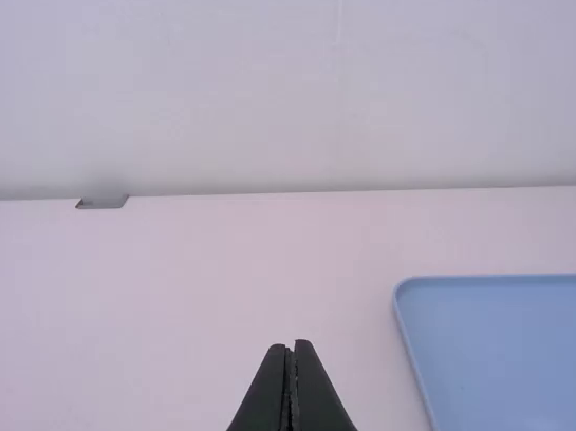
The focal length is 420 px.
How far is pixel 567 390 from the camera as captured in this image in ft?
1.002

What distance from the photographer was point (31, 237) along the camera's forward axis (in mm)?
493

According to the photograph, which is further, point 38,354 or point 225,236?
point 225,236

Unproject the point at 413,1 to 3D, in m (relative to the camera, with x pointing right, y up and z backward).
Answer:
(0.147, 0.251, -0.482)

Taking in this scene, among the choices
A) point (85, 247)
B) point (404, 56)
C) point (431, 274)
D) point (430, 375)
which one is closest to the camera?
point (430, 375)

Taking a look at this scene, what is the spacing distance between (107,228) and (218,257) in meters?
0.157

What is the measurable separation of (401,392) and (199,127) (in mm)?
407

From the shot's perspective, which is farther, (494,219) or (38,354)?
(494,219)

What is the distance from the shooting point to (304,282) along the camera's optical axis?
0.421 m

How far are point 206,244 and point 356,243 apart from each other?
173mm

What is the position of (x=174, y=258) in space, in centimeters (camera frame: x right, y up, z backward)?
(-12.4, -4.7, -45.5)

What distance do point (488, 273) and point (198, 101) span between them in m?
0.402

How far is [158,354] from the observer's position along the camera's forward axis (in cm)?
34.3

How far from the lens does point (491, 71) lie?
0.525 meters

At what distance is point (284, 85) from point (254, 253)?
22.1 centimetres

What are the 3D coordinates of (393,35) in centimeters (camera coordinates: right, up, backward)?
(12.8, 21.9, -50.2)

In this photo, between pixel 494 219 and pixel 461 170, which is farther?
pixel 461 170

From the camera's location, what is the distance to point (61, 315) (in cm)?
38.2

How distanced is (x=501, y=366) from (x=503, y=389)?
0.072 feet

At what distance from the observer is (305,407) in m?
0.066

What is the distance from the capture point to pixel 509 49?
1.677ft

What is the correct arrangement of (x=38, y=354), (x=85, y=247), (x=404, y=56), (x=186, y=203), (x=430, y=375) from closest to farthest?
(x=430, y=375) → (x=38, y=354) → (x=85, y=247) → (x=404, y=56) → (x=186, y=203)

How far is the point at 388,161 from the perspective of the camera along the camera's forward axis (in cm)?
58.6
